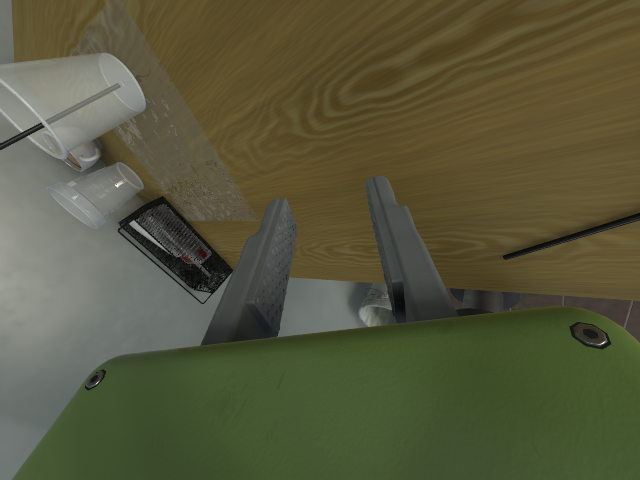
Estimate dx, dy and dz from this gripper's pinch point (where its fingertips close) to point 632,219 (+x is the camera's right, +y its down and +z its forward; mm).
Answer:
(248, 9, 53)

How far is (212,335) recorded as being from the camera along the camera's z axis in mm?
71

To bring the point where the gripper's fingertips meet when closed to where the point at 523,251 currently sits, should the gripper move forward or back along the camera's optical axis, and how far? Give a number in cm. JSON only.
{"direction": "forward", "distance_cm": 11.5}

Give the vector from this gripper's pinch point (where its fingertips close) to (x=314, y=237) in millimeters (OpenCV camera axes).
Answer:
(-15, 22, 273)

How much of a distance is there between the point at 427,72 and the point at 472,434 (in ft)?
0.78

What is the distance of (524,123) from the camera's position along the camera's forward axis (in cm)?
19.0

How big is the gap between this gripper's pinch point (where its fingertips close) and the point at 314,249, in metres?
0.30

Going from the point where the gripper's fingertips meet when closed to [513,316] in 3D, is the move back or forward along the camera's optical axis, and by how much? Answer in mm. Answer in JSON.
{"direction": "back", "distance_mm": 101}

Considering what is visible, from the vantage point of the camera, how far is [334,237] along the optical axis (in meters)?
0.39

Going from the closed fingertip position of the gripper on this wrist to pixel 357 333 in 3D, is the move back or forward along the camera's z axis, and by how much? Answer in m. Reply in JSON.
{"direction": "back", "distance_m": 0.096}

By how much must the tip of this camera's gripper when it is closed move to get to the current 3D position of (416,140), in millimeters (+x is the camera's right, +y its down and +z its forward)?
(88, -70, 91)

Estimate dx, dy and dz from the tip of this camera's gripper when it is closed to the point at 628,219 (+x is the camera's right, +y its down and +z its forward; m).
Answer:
(0.246, 0.009, 0.055)

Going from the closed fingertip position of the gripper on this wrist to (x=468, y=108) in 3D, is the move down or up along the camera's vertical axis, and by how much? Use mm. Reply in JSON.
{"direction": "up", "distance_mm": 82}

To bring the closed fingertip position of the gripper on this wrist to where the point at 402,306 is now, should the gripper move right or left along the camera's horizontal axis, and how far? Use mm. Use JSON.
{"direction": "right", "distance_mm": 21}

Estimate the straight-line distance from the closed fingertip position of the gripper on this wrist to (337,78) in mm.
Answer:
152

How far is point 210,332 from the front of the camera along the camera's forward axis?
72 millimetres

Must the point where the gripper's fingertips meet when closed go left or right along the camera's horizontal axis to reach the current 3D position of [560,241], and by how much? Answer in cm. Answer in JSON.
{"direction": "right", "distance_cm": 22.6}

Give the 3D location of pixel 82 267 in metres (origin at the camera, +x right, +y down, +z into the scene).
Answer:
(-0.541, 0.063, 0.555)

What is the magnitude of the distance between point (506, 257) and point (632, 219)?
94 mm
